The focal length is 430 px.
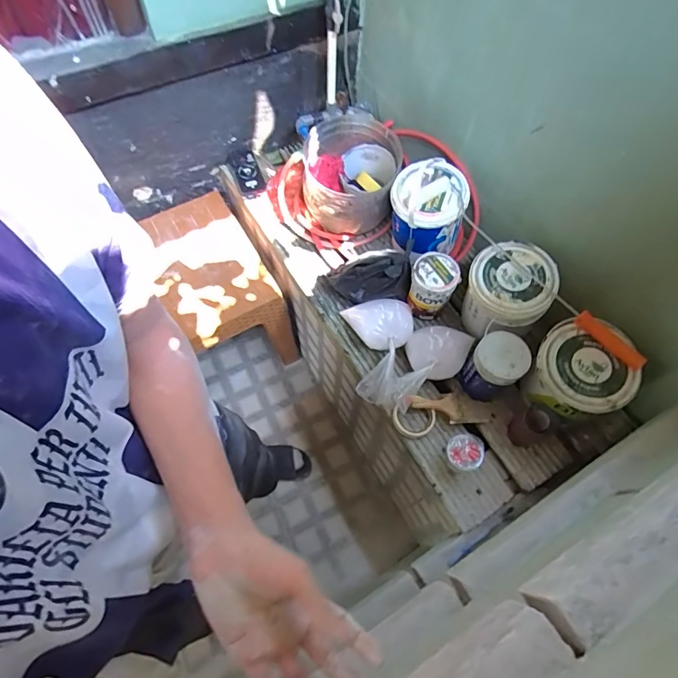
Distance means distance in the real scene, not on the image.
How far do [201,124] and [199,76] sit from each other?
0.144 metres

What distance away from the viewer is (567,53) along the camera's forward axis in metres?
0.840

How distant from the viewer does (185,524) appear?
0.360 metres

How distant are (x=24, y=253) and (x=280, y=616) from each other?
1.073 ft

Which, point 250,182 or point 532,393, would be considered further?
point 250,182

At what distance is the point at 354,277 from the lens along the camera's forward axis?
105.2 cm

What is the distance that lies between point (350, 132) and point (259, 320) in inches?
22.14

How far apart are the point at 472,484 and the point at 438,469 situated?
77mm

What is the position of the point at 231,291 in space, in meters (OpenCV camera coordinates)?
(-0.307, -0.134, 1.231)

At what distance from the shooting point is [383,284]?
1.030m

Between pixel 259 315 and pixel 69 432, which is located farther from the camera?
pixel 259 315

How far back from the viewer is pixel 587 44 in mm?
800

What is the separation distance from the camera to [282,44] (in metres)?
1.080

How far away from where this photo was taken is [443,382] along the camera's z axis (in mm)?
1045

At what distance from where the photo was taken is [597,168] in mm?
1127

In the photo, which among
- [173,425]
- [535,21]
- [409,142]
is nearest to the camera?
[173,425]

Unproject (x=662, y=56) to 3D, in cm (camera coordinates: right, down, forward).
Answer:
(57.6, -50.3, 77.2)

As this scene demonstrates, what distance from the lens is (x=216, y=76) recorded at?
1.058m

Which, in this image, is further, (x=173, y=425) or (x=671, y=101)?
(x=671, y=101)

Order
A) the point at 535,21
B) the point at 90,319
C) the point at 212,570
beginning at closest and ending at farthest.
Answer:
the point at 90,319, the point at 212,570, the point at 535,21

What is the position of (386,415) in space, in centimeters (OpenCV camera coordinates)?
(10.9, 17.5, 98.9)

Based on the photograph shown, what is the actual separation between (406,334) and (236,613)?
2.542 ft

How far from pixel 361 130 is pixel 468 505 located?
3.062 feet
